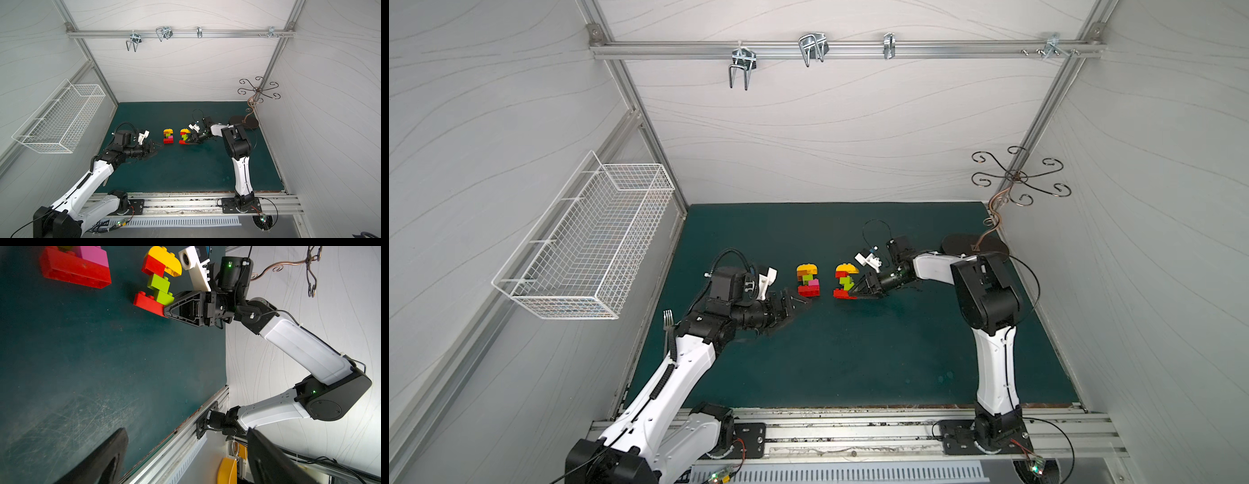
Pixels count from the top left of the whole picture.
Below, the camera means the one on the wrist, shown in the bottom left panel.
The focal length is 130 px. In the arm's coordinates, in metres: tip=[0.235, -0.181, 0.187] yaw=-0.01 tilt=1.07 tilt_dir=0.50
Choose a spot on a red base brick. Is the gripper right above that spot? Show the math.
Red base brick: pixel (147, 302)
Going straight down, the gripper lands at: (84, 397)
Gap right in the image ≈ 0.077 m
Gap up in the image ≈ 0.139 m
Image right, in the arm's axes = (cos(yaw), sin(yaw)) = (cos(-0.01), sin(-0.01)) = (1.000, -0.010)
Image up, in the arm's axes = (-sin(yaw), cos(yaw)) = (0.010, 1.000)
Move = gap right * image right + gap up * image up = 0.077 * (1.000, -0.010) + 0.139 * (0.010, 1.000) = (0.078, 0.138) m
Target = tip + move = (0.235, -0.181) + (0.078, 0.138) = (0.313, -0.043) m
Length of the move = sqrt(0.078^2 + 0.138^2) = 0.159 m
Lined up (within 0.02 m)? 0.159 >= 0.02, so no
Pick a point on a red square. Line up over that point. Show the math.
Red square: pixel (153, 265)
Going straight down, the gripper lands at: (84, 397)
Gap right in the image ≈ 0.074 m
Gap up in the image ≈ 0.189 m
Image right, in the arm's axes = (cos(yaw), sin(yaw)) = (cos(-0.01), sin(-0.01)) = (1.000, -0.010)
Image up, in the arm's axes = (-sin(yaw), cos(yaw)) = (0.010, 1.000)
Move = gap right * image right + gap up * image up = 0.074 * (1.000, -0.010) + 0.189 * (0.010, 1.000) = (0.076, 0.188) m
Target = tip + move = (0.235, -0.181) + (0.076, 0.188) = (0.311, 0.007) m
Length of the move = sqrt(0.076^2 + 0.188^2) = 0.203 m
Already lined up (within 0.02 m)? 0.203 >= 0.02, so no
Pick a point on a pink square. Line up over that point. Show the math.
Pink square: pixel (92, 255)
Going straight down, the gripper lands at: (84, 397)
Gap right in the image ≈ -0.002 m
Gap up in the image ≈ 0.169 m
Image right, in the arm's axes = (cos(yaw), sin(yaw)) = (cos(-0.01), sin(-0.01)) = (1.000, -0.010)
Image up, in the arm's axes = (-sin(yaw), cos(yaw)) = (0.010, 1.000)
Move = gap right * image right + gap up * image up = -0.002 * (1.000, -0.010) + 0.169 * (0.010, 1.000) = (0.000, 0.169) m
Target = tip + move = (0.235, -0.181) + (0.000, 0.169) = (0.235, -0.012) m
Length of the move = sqrt(0.000^2 + 0.169^2) = 0.169 m
Already lined up (within 0.02 m)? 0.169 >= 0.02, so no
